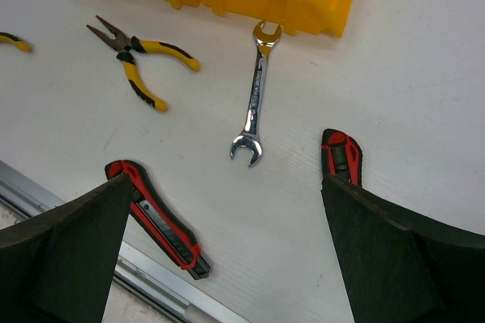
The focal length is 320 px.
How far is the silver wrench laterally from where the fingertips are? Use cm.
right: 3.2 cm
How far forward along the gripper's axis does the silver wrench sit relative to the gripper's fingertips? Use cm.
18.8 cm
